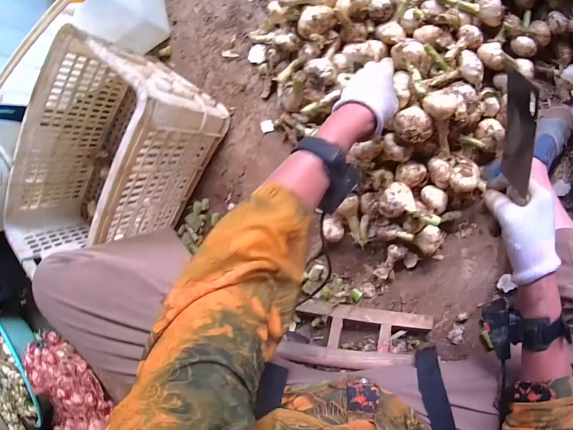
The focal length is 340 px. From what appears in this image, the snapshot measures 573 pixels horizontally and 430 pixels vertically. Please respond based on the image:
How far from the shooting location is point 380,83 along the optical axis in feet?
1.36

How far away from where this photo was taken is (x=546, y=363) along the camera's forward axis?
0.835ft

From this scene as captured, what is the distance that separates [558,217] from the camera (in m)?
0.41

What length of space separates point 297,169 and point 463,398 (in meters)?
0.36

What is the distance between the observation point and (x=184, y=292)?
0.27 m

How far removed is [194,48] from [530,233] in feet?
2.58

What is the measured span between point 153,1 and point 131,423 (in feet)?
2.87

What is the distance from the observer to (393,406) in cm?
35.5

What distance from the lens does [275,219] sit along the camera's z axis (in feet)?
1.08

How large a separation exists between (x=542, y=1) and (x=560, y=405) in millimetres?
710

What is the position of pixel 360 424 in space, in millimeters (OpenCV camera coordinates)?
(61, 200, 275)

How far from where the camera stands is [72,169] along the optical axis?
815 millimetres

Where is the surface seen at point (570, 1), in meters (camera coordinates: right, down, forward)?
(0.515, -0.406, 0.376)

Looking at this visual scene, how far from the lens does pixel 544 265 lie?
258mm

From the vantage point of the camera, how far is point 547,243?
260 mm

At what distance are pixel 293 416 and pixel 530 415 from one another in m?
0.26

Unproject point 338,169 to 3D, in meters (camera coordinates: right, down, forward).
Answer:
(0.059, -0.052, 0.386)
